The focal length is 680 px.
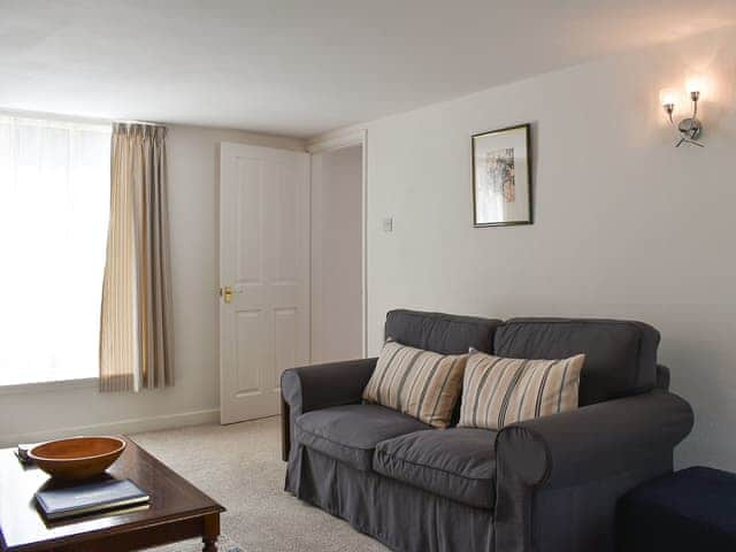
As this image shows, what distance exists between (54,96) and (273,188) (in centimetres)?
182

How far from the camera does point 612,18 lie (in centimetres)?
287

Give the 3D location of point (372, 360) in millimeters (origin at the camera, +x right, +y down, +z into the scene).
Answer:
(23, 488, 3930)

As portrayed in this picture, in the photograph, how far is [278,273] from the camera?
5605mm

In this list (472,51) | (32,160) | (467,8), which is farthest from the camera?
(32,160)

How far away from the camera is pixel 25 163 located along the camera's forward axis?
181 inches

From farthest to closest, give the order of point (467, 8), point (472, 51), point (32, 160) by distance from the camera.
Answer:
point (32, 160)
point (472, 51)
point (467, 8)

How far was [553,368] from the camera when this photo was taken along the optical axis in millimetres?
2889

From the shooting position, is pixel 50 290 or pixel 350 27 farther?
pixel 50 290

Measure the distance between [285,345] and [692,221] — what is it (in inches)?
136

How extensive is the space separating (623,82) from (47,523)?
3.10 metres

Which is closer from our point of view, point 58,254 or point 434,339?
point 434,339

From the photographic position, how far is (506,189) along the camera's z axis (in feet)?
13.0

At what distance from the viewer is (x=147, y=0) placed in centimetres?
266

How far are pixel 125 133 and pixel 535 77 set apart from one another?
292 cm

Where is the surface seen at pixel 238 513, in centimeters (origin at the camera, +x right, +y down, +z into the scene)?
(-65, 119, 342)

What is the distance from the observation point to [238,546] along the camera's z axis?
3018 millimetres

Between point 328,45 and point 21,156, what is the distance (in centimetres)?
256

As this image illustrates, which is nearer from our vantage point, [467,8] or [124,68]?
[467,8]

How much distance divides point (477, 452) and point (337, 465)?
928mm

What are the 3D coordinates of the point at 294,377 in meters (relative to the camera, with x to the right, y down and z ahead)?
(-0.39, 0.54, 3.59)

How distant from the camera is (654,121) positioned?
3232 mm

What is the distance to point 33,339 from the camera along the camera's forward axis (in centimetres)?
463
